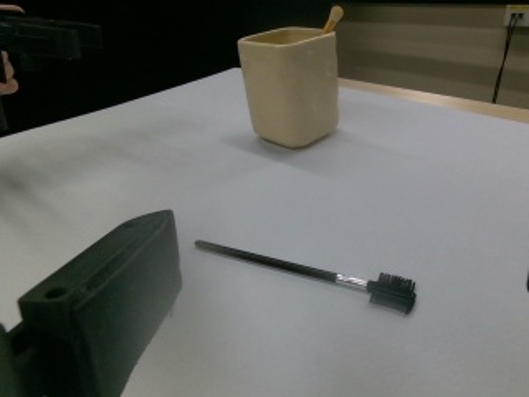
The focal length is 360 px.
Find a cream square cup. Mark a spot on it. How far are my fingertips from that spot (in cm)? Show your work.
Where the fingertips would meet: at (348, 225), depth ≈ 11.2 cm
Cream square cup: at (288, 55), depth ≈ 33.2 cm
Ahead = object depth - fingertip depth = 33.2 - 11.2 = 22.0 cm
Right of the fingertips ≈ -3.8 cm
Down from the fingertips ≈ -14.2 cm
Distance = √(ahead² + right² + down²) = √(22.0² + (-3.8)² + (-14.2)²) = 26.5 cm
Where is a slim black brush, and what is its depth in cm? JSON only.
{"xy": [392, 290], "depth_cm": 21.6}
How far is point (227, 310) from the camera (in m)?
0.218
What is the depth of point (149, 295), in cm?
7.3
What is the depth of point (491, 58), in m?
1.334
